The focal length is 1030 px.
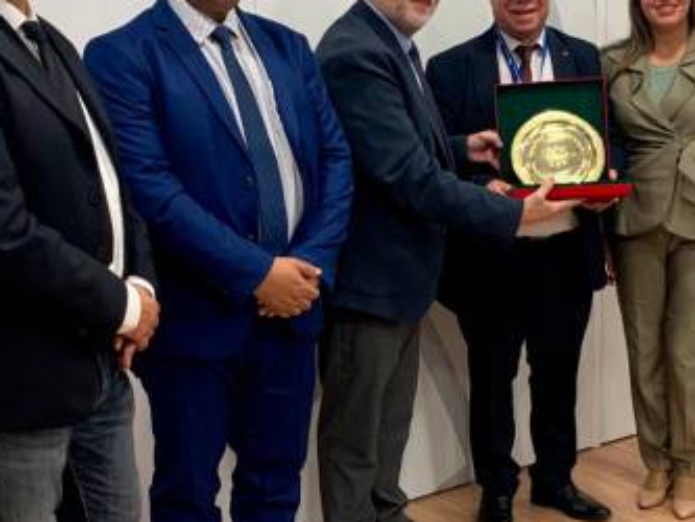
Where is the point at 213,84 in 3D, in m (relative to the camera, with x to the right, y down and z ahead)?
(-0.28, -0.38, 2.23)

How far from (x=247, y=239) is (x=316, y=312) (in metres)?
0.27

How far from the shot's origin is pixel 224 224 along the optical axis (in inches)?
88.1

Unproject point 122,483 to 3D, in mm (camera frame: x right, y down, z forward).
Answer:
(-441, 439, 2142)

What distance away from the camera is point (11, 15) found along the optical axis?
6.13 ft

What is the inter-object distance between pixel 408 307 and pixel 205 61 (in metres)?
0.80

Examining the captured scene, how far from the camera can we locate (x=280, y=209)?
2333 millimetres

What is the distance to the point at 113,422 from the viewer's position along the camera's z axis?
6.84ft

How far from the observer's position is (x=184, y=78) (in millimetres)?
2212

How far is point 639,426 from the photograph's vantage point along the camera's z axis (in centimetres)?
322

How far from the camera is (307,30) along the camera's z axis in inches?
118

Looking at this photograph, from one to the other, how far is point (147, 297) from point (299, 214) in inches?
20.6

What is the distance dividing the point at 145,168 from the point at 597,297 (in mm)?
2005

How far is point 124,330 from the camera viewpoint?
1.91 meters

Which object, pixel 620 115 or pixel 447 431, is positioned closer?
pixel 620 115

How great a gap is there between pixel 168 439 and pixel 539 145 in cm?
121

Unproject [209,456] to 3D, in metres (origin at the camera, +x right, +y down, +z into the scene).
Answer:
(-0.30, 0.43, 2.37)

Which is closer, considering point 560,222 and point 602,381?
point 560,222

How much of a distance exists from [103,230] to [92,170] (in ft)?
0.36

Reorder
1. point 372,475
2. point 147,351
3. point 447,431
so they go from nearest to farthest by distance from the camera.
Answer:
point 147,351 → point 372,475 → point 447,431

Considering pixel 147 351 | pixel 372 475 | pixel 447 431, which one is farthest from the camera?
pixel 447 431

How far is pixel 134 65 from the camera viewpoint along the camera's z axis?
86.0 inches
